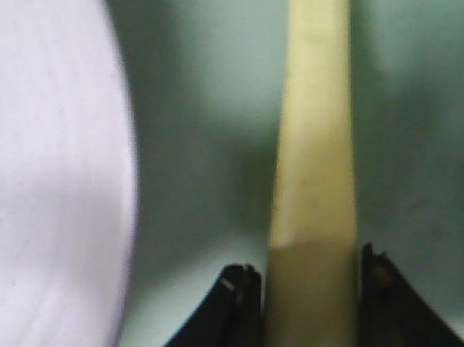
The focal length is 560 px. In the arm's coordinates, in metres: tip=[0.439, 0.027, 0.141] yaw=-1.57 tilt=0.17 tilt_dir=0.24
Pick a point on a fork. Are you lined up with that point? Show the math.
Fork: at (312, 188)
Where the gripper would land: (312, 306)
Offset right in the picture ~ 0.000 m
Offset up in the picture ~ 0.025 m
Picture right, in the arm's axes = (cos(yaw), sin(yaw)) = (cos(-1.57), sin(-1.57)) = (0.001, -1.000)
Picture up, in the arm's axes = (-sin(yaw), cos(yaw)) = (1.000, 0.001)
Move = offset right * picture right + offset up * picture up = 0.000 * (0.001, -1.000) + 0.025 * (1.000, 0.001) = (0.025, 0.000) m
Goal = tip + move = (0.439, 0.027) + (0.025, 0.000) = (0.464, 0.027) m
Length of the move = sqrt(0.025**2 + 0.000**2) = 0.025 m
Lined up (within 0.02 m)? 0.025 >= 0.02, so no
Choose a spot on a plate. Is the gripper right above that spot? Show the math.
Plate: at (15, 177)
Where the gripper would land: (312, 306)
Offset right in the picture ~ -0.068 m
Offset up in the picture ~ 0.026 m
Picture right, in the arm's axes = (cos(yaw), sin(yaw)) = (cos(-1.57), sin(-1.57)) = (0.001, -1.000)
Picture up, in the arm's axes = (-sin(yaw), cos(yaw)) = (1.000, 0.001)
Move = offset right * picture right + offset up * picture up = -0.068 * (0.001, -1.000) + 0.026 * (1.000, 0.001) = (0.026, 0.068) m
Goal = tip + move = (0.439, 0.027) + (0.026, 0.068) = (0.465, 0.095) m
Length of the move = sqrt(0.026**2 + 0.068**2) = 0.073 m
Lined up (within 0.02 m)? 0.073 >= 0.02, so no
